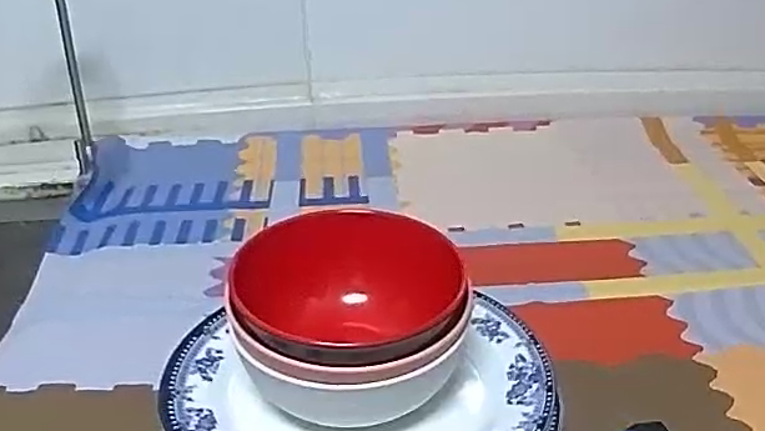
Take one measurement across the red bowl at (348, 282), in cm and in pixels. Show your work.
Real span ≈ 12.4 cm
Opposite edges: (227, 293), (466, 279)
Apparent span = √((466 − 227)² + (293 − 279)²) = 239 px
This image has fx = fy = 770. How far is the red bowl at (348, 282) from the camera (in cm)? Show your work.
Depth = focal length × real span ÷ apparent span = 770 × 12.4 ÷ 239 = 39.9 cm
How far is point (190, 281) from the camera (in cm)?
57.6
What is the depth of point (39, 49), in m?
0.79
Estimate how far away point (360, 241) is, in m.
0.43
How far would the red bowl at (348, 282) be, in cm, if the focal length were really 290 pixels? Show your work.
Depth = focal length × real span ÷ apparent span = 290 × 12.4 ÷ 239 = 15.0 cm
